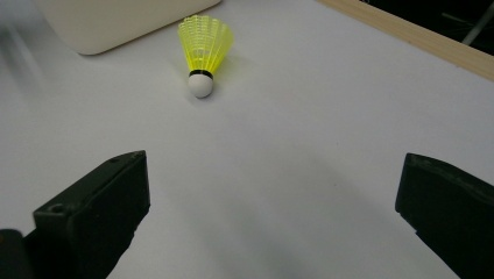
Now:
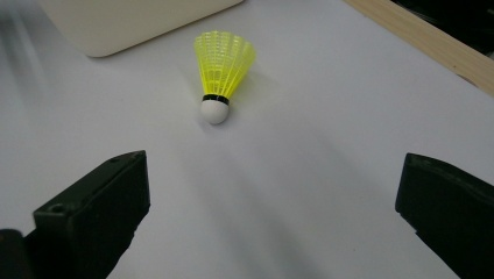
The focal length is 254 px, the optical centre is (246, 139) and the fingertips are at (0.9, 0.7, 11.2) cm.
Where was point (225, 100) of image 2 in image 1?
[209, 74]
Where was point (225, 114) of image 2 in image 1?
[210, 88]
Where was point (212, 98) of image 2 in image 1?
[197, 72]
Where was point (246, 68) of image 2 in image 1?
[226, 46]
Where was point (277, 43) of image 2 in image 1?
[253, 32]
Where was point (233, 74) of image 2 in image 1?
[214, 52]
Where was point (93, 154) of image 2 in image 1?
[94, 144]
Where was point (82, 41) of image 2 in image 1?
[76, 38]
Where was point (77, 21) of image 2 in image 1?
[72, 19]
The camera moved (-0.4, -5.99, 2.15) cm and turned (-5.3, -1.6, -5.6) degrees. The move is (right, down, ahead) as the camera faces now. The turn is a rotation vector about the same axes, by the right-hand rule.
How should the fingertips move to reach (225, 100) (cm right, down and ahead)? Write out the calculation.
Match in image 1: (209, 74)
Lens distortion: small
Corrected for the turn = (209, 74) rotated by (5.3, 1.6, 5.6) degrees = (223, 46)
Disparity in y = 46 - 100 = -54 px
Pixels from centre = 46 - 139 = -93 px
Depth = (focal length × move down - pixels from centre × move ahead) / disparity = (254 × (-5.99) - (-93) × 2.15) / (-54) = (-1521.46 - (-199.95)) / (-54) = -1321.51 / (-54) = 24.5 cm
Right of the camera = (x - centre x) × depth / focal length = (225 - 246) × 24.5 / 254 = -2.0 cm
Down from the camera = (y - centre y) × depth / focal length = (100 - 139) × 24.5 / 254 = -3.8 cm
From the fingertips = (right, down, depth) - fingertips = (-2.0, -3.8, 24.5) - (0.9, 0.7, 11.2) = (-2.9, -4.5, 13.3) cm
Between the fingers? no
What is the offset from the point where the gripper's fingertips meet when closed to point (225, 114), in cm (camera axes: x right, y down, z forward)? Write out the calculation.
Match in image 1: (210, 88)
Lens distortion: small
Corrected for the turn = (210, 88) rotated by (5.3, 1.6, 5.6) degrees = (223, 60)
Disparity in y = 60 - 114 = -54 px
Pixels from centre = 60 - 139 = -79 px
Depth = (focal length × move down - pixels from centre × move ahead) / disparity = (254 × (-5.99) - (-79) × 2.15) / (-54) = (-1521.46 - (-169.85)) / (-54) = -1351.61 / (-54) = 25.0 cm
Right of the camera = (x - centre x) × depth / focal length = (225 - 246) × 25.0 / 254 = -2.1 cm
Down from the camera = (y - centre y) × depth / focal length = (114 - 139) × 25.0 / 254 = -2.5 cm
From the fingertips = (right, down, depth) - fingertips = (-2.1, -2.5, 25.0) - (0.9, 0.7, 11.2) = (-3.0, -3.2, 13.8) cm
Between the fingers? no
